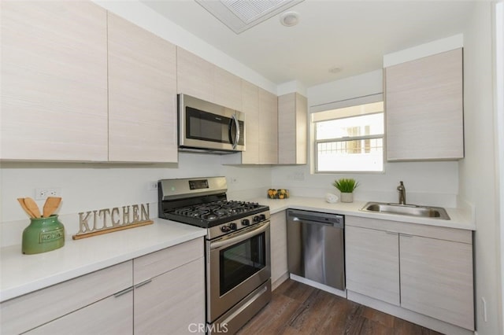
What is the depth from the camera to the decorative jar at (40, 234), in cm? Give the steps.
Edges: (22, 234), (65, 234)
Real size across the view ≈ 22.8 cm
Size in the image = 65 - 22 = 43 px
Focal length ≈ 210 px
Distance from the camera = focal length · real size / size in the image = 210 · 22.8 / 43 = 111.3 cm
